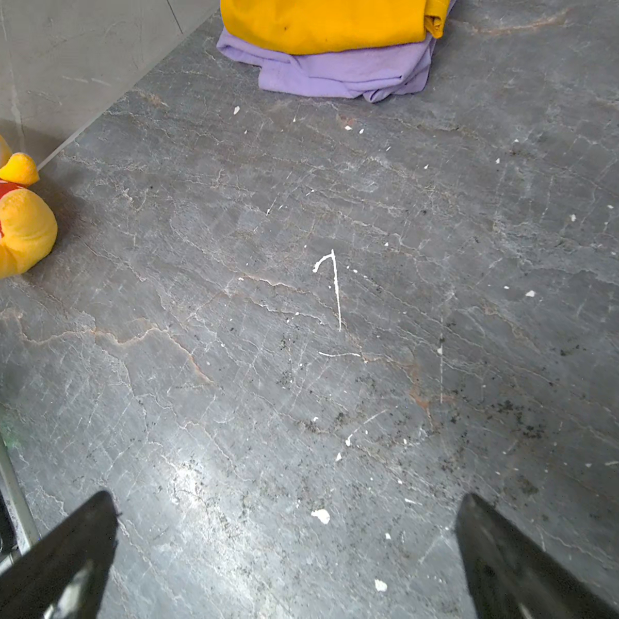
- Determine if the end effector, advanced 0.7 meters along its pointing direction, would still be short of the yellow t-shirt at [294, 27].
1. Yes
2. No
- 2
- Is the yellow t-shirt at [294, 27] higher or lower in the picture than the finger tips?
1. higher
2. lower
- 1
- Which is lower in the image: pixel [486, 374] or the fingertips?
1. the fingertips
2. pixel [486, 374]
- 1
